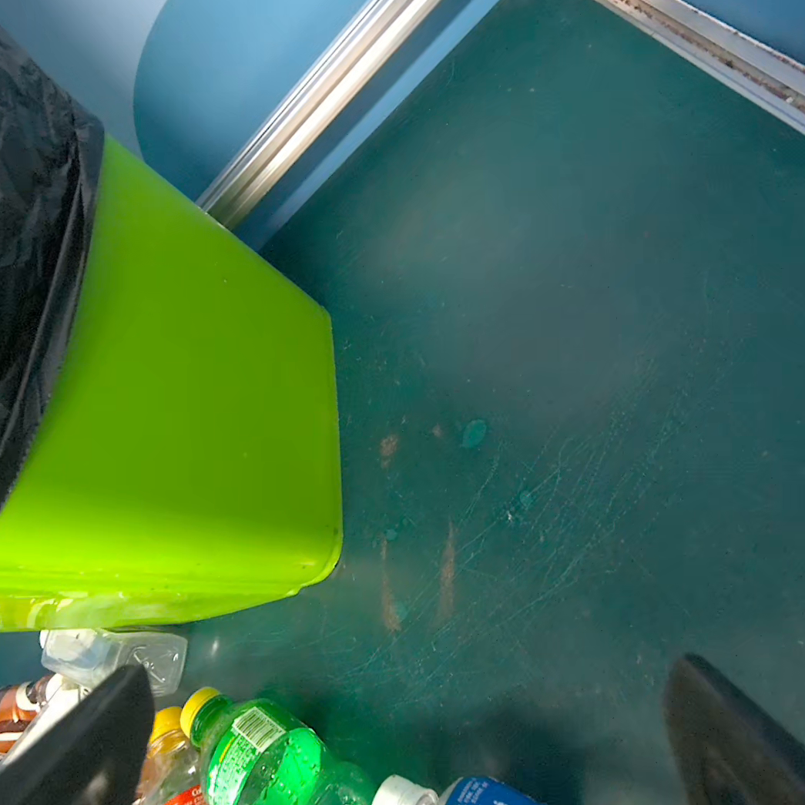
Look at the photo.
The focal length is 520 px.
Input: Distance between end-effector fingertips and the green bottle (mm)? No need to be exact. Digits only.
Output: 245
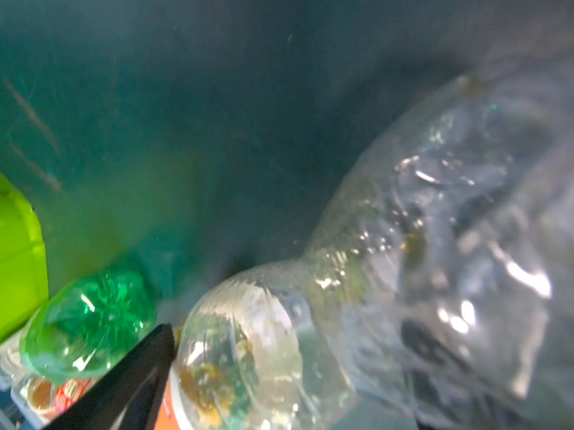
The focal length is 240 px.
Input: Distance between end-effector fingertips and the bottle seen at <98, 317> (mm)? No need to be exact. Digits only.
Output: 123
